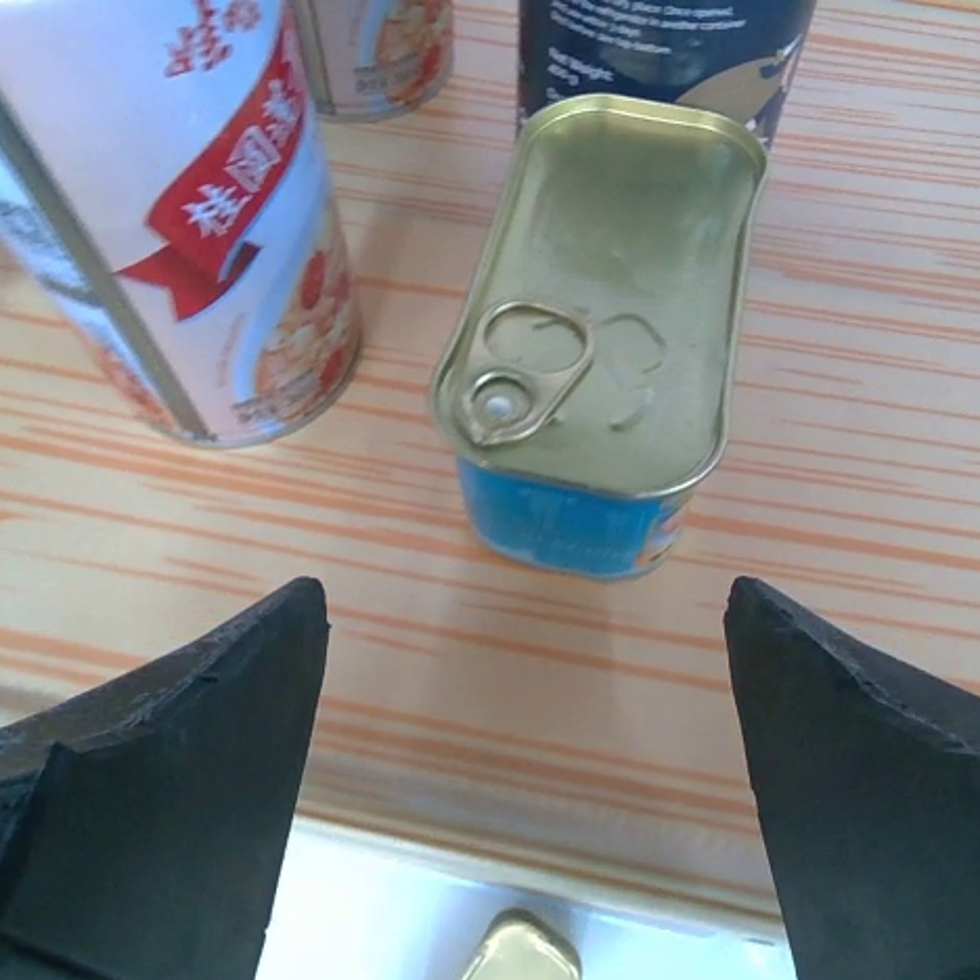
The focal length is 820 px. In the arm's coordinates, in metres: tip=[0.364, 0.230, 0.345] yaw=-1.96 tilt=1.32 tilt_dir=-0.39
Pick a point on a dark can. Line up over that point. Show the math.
Dark can: pixel (702, 53)
Where the gripper would land: (524, 639)
Error right in the image ≈ 0.038 m
Error up in the image ≈ 0.115 m
Image right, in the arm's axes = (cos(yaw), sin(yaw)) = (cos(-1.96), sin(-1.96)) = (-0.379, -0.925)
Image up, in the arm's axes = (-sin(yaw), cos(yaw)) = (0.925, -0.379)
Move = error right · image right + error up · image up = 0.038 · (-0.379, -0.925) + 0.115 · (0.925, -0.379) = (0.092, -0.079) m
New position = tip + move = (0.364, 0.230) + (0.092, -0.079) = (0.456, 0.151) m
Length of the move = √(0.092² + (-0.079)²) = 0.121 m
Lined up before moving (within 0.02 m)? 0.121 ≥ 0.02, so no
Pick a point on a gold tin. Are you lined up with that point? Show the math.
Gold tin: pixel (581, 392)
Where the gripper would land: (524, 639)
Error right in the image ≈ 0.011 m
Error up in the image ≈ 0.035 m
Image right, in the arm's axes = (cos(yaw), sin(yaw)) = (cos(-1.96), sin(-1.96)) = (-0.379, -0.925)
Image up, in the arm's axes = (-sin(yaw), cos(yaw)) = (0.925, -0.379)
Move = error right · image right + error up · image up = 0.011 · (-0.379, -0.925) + 0.035 · (0.925, -0.379) = (0.028, -0.023) m
New position = tip + move = (0.364, 0.230) + (0.028, -0.023) = (0.392, 0.207) m
Length of the move = √(0.028² + (-0.023)²) = 0.036 m
Lined up (within 0.02 m)? 0.036 ≥ 0.02, so no
